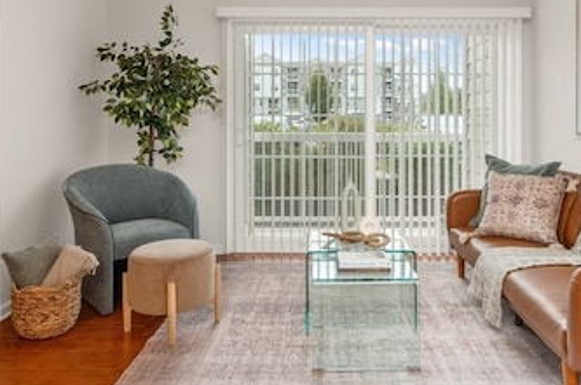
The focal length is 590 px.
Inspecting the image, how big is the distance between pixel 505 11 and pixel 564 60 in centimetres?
81

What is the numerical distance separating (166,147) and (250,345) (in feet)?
6.93

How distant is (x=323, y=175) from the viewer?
534 centimetres

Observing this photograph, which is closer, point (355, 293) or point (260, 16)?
point (355, 293)

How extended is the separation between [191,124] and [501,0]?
299cm

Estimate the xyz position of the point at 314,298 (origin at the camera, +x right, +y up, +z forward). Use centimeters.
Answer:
(16, -70, 405)

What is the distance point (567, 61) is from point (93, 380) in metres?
3.94

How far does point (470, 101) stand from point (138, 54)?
2.91 metres

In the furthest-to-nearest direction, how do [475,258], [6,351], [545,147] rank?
[545,147] > [475,258] > [6,351]

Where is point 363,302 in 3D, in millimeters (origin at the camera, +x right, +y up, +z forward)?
(475, -706, 3956)

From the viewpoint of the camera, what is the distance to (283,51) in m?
5.20

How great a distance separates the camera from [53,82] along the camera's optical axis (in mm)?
4214

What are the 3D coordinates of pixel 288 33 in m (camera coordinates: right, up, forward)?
(-0.02, 1.42, 5.18)

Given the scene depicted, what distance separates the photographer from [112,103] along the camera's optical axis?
477 centimetres

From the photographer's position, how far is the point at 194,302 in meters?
3.46

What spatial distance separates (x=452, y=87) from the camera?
5256 mm

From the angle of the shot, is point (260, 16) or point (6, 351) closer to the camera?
point (6, 351)

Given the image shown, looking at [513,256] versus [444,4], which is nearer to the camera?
[513,256]

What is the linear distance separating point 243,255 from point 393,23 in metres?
2.47

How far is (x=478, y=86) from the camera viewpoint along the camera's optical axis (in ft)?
17.2

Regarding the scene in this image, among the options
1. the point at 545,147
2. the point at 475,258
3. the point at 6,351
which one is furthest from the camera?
the point at 545,147

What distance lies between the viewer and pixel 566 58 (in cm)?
453

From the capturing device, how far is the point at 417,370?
3.00 m
